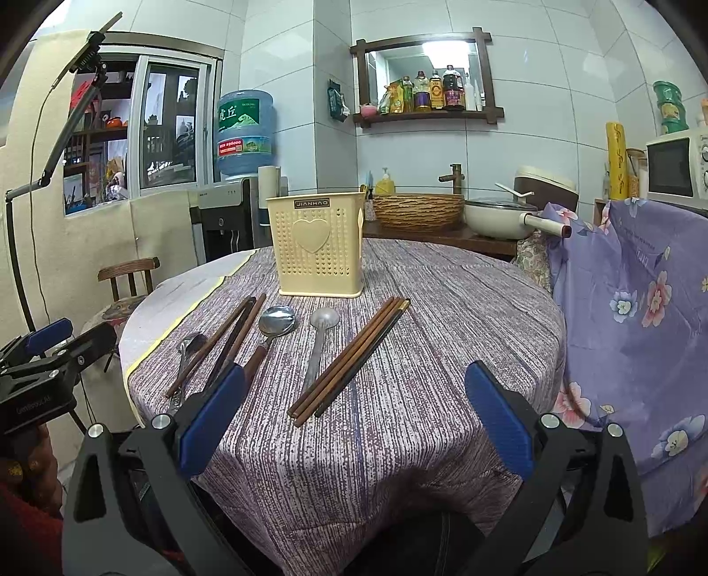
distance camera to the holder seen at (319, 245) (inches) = 15.4
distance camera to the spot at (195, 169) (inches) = 42.0
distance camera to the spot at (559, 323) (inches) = 11.5
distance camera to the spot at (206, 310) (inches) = 14.8
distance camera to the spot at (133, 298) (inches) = 28.0
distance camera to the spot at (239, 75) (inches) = 42.2
